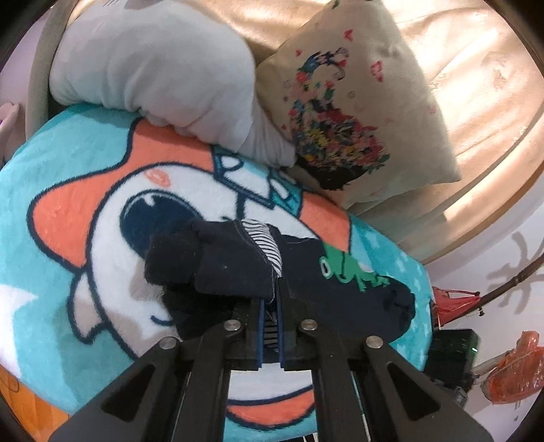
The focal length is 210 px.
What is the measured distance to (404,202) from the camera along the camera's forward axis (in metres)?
0.437

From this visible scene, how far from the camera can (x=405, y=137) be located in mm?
224

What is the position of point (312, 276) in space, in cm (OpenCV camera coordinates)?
(5.3, 5.9, 25.1)

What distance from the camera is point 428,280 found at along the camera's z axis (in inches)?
25.94

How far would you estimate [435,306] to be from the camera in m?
0.565

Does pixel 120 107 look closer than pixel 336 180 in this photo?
Yes

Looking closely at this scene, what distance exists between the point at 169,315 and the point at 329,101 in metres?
0.294

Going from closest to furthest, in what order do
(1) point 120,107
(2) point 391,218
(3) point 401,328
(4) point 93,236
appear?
(4) point 93,236
(1) point 120,107
(3) point 401,328
(2) point 391,218

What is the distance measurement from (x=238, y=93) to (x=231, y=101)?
0.53 inches

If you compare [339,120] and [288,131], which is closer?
[339,120]

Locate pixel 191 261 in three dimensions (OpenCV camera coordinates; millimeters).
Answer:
(-53, 22, 131)

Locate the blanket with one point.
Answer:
(68, 177)

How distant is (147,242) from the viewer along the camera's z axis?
17.8cm

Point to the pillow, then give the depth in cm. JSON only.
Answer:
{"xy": [357, 112], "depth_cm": 21.8}

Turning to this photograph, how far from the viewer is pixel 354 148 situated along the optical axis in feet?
0.862

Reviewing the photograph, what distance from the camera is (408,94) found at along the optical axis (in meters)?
0.178

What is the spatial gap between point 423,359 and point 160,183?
2.257ft

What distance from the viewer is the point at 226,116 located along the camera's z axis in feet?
0.780

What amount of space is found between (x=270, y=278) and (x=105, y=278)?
145 millimetres
